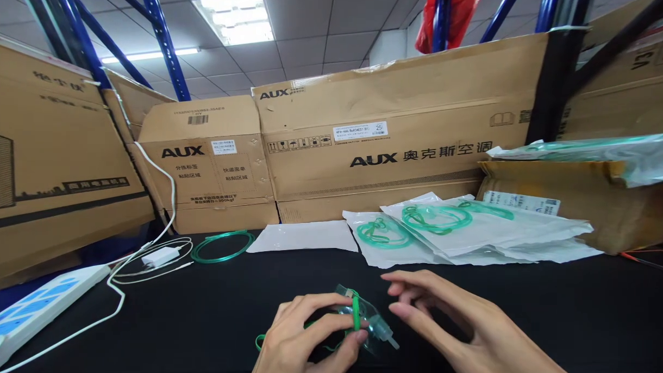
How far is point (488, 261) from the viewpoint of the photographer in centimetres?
33.6

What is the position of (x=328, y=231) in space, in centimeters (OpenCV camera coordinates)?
(-1.0, 16.3, 47.2)

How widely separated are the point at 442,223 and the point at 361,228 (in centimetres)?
18.3

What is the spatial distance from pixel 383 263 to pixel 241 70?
3009mm

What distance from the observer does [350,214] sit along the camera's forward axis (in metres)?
0.535

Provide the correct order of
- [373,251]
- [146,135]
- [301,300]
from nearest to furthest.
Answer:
1. [301,300]
2. [373,251]
3. [146,135]

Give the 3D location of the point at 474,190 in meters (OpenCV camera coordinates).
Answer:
(0.425, 0.017, 0.582)

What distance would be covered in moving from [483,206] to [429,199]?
0.379 feet

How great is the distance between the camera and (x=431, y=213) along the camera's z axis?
18.67 inches

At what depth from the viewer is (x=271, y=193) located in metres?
0.504

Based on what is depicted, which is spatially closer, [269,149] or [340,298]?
[340,298]

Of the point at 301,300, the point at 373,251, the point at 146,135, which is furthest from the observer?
the point at 146,135

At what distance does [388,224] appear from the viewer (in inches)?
19.17

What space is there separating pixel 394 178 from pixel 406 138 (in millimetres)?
144

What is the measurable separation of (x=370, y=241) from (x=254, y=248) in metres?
0.273

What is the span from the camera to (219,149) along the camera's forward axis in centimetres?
44.9

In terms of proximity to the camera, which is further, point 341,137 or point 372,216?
point 372,216

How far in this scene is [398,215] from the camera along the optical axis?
49.9 cm

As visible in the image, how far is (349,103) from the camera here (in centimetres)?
48.3

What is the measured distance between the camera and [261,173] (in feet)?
1.589

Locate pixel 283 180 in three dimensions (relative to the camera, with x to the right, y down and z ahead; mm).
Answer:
(-144, -23, 496)

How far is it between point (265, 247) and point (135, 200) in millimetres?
453

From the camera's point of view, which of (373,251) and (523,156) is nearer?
(373,251)
